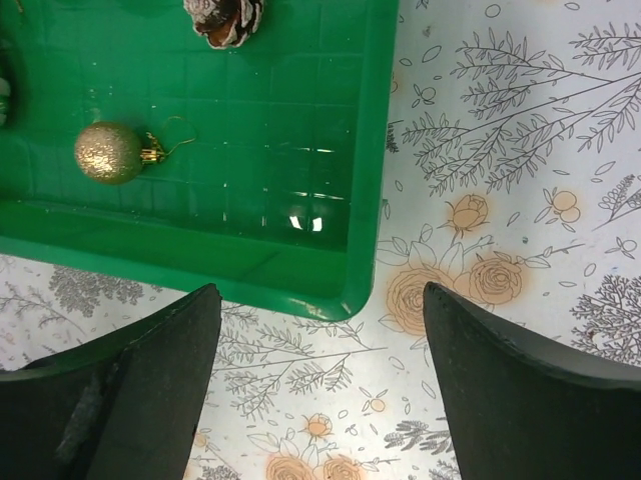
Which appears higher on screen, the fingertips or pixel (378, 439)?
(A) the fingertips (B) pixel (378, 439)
A
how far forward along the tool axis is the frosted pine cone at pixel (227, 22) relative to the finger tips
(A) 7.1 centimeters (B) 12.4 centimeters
B
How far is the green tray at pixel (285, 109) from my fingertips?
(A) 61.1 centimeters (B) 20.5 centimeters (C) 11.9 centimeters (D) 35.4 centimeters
C
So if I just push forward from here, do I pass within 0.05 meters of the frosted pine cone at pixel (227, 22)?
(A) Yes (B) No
B
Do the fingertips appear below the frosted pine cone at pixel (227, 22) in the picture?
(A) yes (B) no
A
